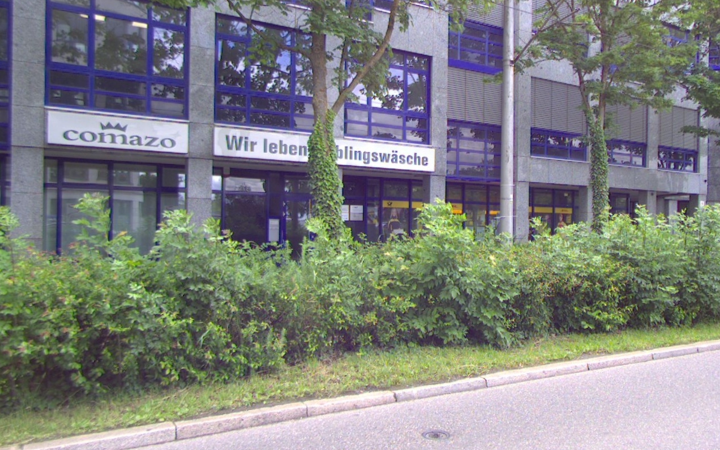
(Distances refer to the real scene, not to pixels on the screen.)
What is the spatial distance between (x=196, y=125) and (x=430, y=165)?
7.23 meters

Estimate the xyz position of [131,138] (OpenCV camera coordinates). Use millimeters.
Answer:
(-5464, -1986, 13661)

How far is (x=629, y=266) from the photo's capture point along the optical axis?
7.81 meters

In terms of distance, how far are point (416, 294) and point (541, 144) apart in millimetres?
15702

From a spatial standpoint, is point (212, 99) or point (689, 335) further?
point (212, 99)

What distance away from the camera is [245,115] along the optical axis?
15.2 meters

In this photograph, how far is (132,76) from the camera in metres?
13.9

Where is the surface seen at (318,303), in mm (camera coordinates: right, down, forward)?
(-441, 813, 6055)

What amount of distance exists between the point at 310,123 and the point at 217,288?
6.75 metres

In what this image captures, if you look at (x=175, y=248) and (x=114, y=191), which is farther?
(x=114, y=191)

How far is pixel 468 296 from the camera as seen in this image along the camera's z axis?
6380mm

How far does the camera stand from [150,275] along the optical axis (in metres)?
5.11

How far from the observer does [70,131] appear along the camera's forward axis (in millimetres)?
13046

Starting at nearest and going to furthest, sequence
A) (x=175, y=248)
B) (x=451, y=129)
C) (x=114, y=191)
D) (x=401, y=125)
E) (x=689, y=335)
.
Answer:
(x=175, y=248) < (x=689, y=335) < (x=114, y=191) < (x=401, y=125) < (x=451, y=129)

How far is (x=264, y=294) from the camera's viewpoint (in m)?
5.50

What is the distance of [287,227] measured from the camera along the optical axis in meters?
22.5

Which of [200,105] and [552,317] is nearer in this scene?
[552,317]

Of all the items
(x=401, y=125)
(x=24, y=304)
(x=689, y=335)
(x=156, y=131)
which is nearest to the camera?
(x=24, y=304)

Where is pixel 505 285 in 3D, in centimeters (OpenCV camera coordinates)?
(174, 70, 659)

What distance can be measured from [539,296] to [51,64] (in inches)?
467

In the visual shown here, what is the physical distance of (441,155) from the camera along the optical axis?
59.2 ft

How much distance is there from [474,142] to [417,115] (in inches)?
118

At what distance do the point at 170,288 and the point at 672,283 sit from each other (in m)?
6.97
